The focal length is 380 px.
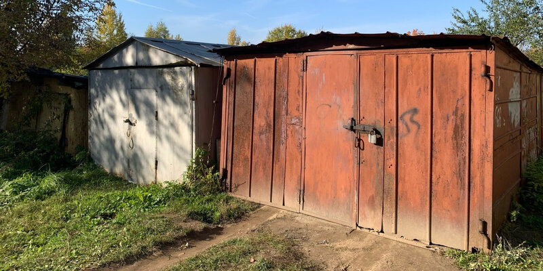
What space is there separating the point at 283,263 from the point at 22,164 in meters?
7.43

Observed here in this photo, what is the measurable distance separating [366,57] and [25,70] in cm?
913

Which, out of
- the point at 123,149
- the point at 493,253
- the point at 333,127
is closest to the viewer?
the point at 493,253

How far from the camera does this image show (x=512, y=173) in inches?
221

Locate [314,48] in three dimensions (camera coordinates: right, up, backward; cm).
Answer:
(64, 130, -571)

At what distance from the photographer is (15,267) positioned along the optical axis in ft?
14.1

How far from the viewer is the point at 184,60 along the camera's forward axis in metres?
7.08

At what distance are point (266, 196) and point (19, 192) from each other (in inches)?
184

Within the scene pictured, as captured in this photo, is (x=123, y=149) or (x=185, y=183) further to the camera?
(x=123, y=149)

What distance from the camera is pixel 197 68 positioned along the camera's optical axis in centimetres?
702

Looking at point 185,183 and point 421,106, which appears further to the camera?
point 185,183

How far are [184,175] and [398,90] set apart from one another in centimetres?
411

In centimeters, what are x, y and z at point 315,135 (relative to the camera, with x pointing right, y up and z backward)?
(67, -1, -576)

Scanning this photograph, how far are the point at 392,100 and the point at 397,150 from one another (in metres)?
0.64

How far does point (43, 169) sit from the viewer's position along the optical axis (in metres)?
9.12

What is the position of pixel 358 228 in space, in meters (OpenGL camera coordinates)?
(1.21, -1.29, -5.30)

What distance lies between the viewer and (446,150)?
4566mm

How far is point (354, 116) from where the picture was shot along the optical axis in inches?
209

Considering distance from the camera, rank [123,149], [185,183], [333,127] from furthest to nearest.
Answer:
[123,149] > [185,183] > [333,127]

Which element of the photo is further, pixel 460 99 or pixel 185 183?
pixel 185 183

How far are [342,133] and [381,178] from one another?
84cm

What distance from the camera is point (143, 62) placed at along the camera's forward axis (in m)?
7.92

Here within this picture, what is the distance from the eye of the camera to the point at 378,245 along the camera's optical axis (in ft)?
15.9
